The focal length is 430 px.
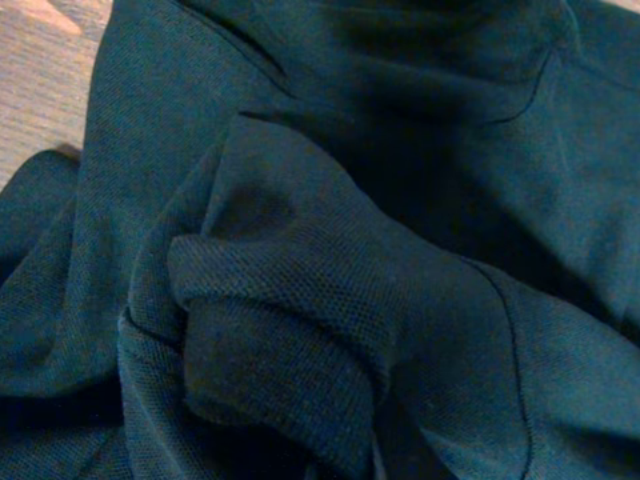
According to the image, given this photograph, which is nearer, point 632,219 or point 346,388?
point 346,388

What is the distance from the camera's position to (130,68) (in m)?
0.154

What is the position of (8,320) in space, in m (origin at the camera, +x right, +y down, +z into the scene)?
(-0.099, 0.026, 0.140)

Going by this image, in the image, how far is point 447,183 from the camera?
0.177 m

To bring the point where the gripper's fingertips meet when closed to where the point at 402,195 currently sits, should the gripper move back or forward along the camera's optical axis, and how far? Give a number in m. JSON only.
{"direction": "forward", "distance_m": 0.080}

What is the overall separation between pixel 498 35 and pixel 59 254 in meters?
0.185

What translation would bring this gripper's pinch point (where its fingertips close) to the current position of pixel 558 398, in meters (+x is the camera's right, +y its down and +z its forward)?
(0.086, 0.025, 0.062)

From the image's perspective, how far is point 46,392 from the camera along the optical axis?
135mm

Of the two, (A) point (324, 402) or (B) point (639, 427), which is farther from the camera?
(B) point (639, 427)

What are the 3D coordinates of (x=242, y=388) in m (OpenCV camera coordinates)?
(-0.013, 0.025, 0.073)

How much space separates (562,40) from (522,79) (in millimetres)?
26

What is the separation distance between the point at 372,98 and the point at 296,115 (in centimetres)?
3.1

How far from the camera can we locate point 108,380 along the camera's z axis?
0.462 feet

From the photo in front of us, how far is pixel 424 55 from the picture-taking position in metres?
0.171

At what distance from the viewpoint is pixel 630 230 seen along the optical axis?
0.603 feet

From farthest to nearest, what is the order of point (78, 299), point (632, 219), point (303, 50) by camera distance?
point (632, 219) > point (303, 50) > point (78, 299)

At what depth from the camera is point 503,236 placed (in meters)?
0.179

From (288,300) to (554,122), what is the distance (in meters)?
0.162

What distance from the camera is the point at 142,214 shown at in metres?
0.149

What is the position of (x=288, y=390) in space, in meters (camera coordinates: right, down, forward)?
(-0.005, 0.025, 0.072)

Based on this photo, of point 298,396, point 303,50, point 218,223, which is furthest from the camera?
point 303,50

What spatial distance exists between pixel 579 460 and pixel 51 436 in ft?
0.594

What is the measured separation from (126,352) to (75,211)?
0.083 m

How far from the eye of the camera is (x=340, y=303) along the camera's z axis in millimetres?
76

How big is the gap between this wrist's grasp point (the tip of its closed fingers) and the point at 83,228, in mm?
103

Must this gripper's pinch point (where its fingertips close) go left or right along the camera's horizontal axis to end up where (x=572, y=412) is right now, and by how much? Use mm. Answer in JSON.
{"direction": "right", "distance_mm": 93}

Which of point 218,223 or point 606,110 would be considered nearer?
point 218,223
